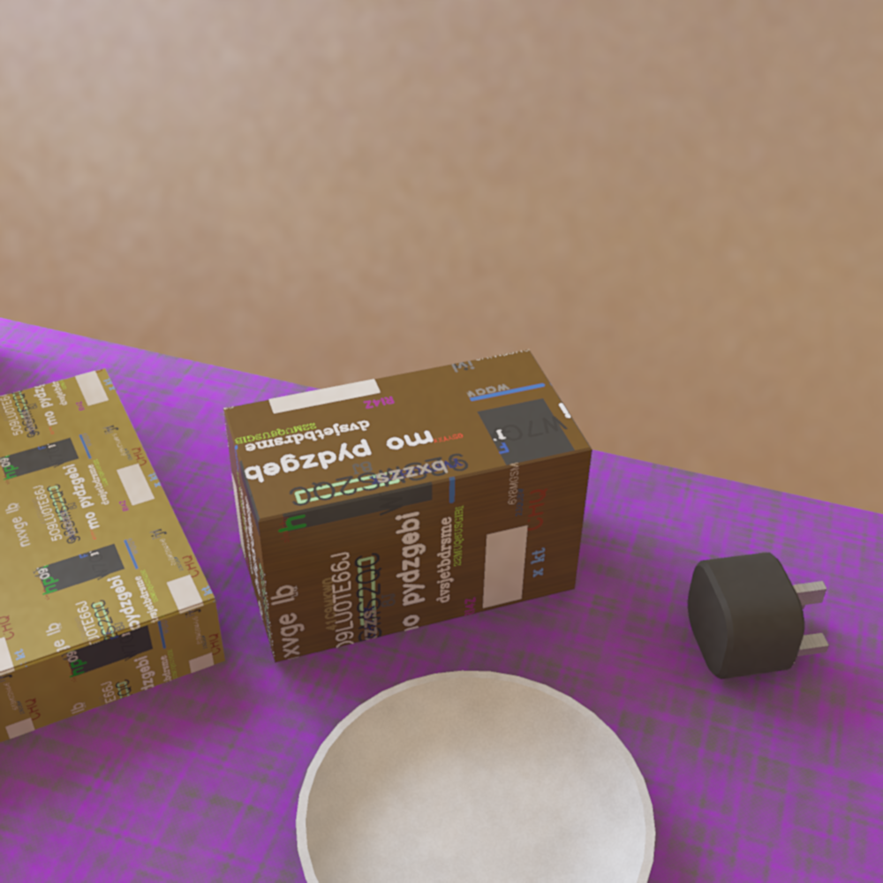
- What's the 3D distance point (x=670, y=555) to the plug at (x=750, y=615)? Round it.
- 8 cm
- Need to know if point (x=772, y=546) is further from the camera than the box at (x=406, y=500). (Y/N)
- Y
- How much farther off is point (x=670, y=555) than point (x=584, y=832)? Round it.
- 10 cm
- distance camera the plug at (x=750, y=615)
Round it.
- 45 cm
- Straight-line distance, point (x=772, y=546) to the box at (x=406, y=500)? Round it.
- 18 cm
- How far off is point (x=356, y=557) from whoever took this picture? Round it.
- 46 cm
